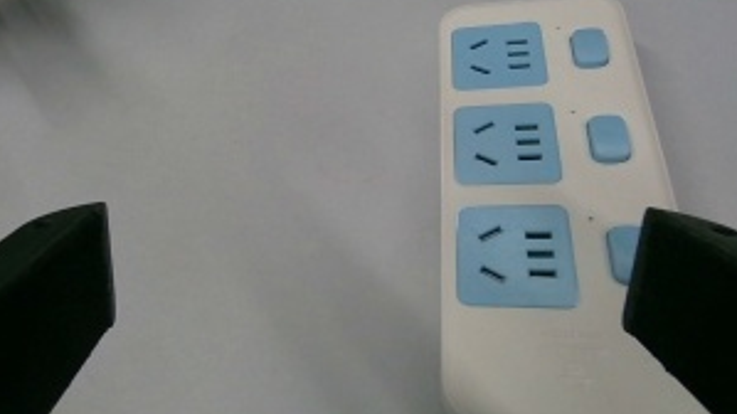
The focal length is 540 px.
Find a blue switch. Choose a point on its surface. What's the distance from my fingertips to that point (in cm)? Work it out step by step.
Where the fingertips would meet: pixel (354, 210), depth ≈ 11.2 cm
Blue switch: pixel (607, 139), depth ≈ 17.5 cm
Forward = object depth - fingertip depth = 17.5 - 11.2 = 6.3 cm
Right of the fingertips ≈ 8.8 cm
Down from the fingertips ≈ -2.0 cm
Total distance = sqrt(forward^2 + right^2 + down^2) = sqrt(6.3^2 + 8.8^2 + (-2.0)^2) = 11.0 cm
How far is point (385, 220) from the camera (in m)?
0.215
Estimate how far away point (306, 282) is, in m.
0.209
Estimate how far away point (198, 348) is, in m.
0.206
